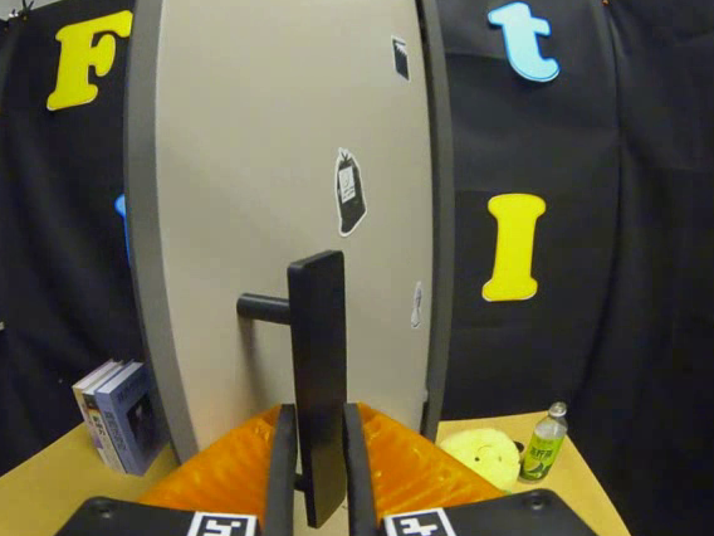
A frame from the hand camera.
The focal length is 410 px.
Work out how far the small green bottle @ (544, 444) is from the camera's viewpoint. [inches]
It's about 24.6 in away.

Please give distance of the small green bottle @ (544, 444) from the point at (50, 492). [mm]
Around 914 mm, point to point.

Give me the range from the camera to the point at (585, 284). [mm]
Approximately 991 mm.

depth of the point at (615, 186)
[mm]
917 mm from the camera.

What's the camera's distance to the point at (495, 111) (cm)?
About 87.6 cm.

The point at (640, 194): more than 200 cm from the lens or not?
No.

